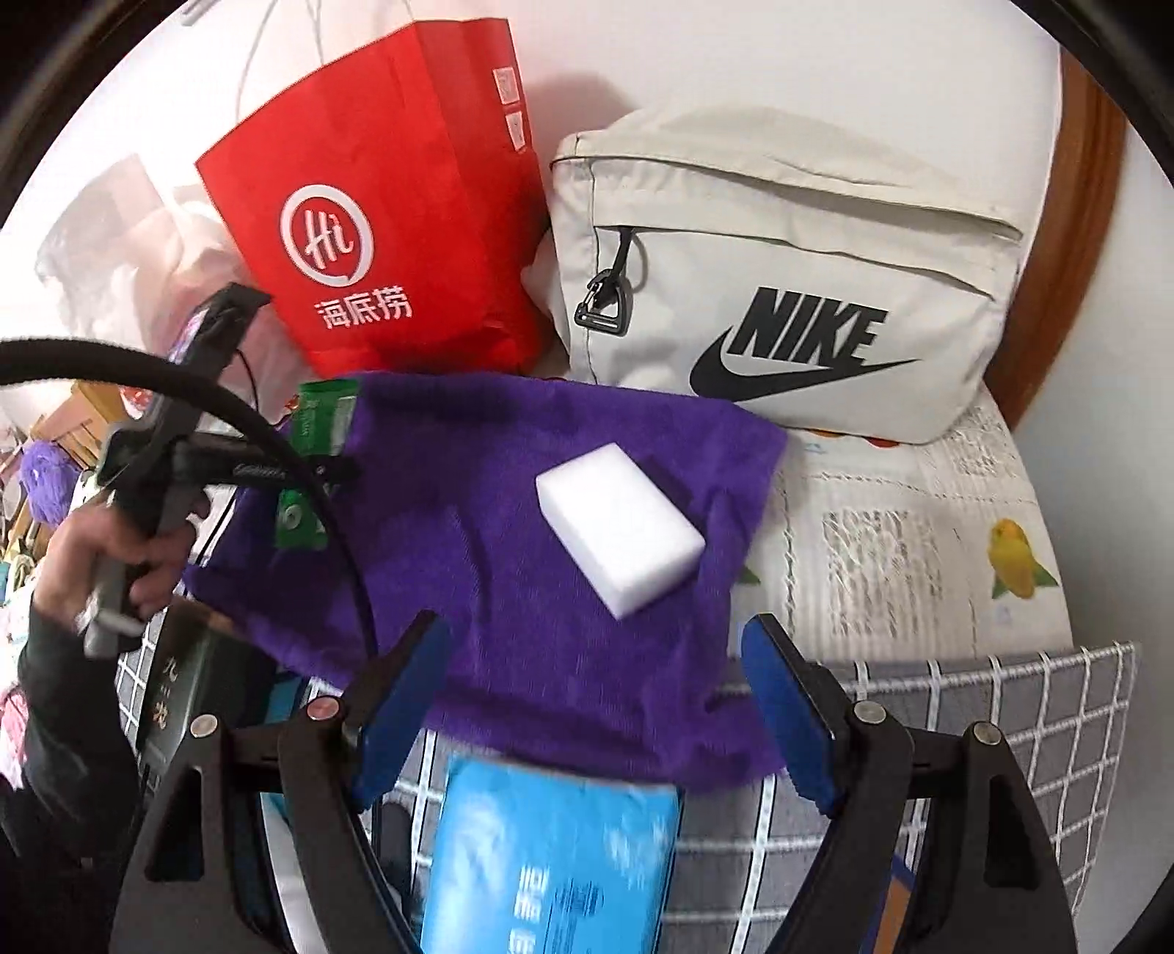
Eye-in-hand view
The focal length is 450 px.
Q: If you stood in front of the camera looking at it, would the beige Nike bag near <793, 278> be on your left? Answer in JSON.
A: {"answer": "yes"}
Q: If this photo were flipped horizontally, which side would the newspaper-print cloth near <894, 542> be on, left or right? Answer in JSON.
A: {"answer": "left"}
